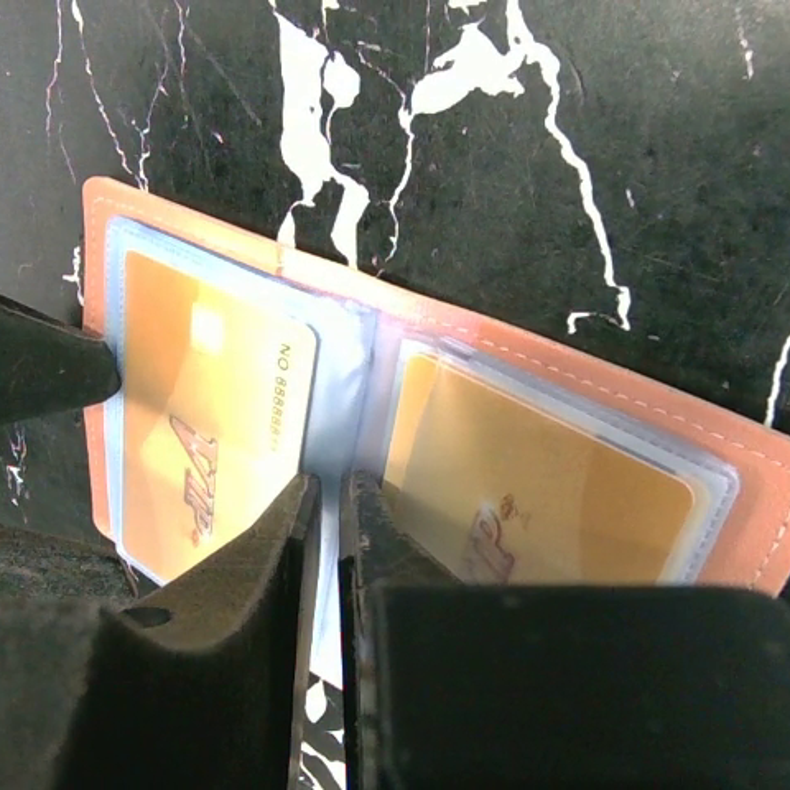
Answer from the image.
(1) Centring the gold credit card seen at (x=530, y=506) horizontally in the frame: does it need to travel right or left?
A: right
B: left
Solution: B
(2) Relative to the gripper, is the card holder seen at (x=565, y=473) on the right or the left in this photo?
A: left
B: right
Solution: B
